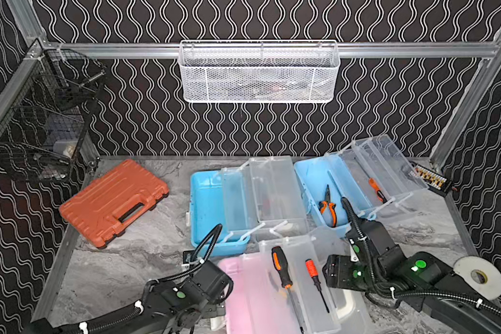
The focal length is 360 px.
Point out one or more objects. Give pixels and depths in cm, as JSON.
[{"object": "white wire mesh basket", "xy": [243, 67], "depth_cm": 60.8}, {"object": "orange screwdriver in tray", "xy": [371, 182], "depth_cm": 103.5}, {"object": "black wire basket", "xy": [46, 119], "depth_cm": 96.8}, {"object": "red plastic tool case", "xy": [102, 210], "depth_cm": 102.8}, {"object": "screwdriver bit holder box", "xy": [436, 181], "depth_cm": 113.6}]
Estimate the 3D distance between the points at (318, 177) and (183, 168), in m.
0.448
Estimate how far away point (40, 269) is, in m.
0.977
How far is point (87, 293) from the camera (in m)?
0.929
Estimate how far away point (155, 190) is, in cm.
107.2
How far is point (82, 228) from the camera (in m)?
0.990
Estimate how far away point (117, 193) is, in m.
1.061
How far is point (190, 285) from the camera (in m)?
0.680
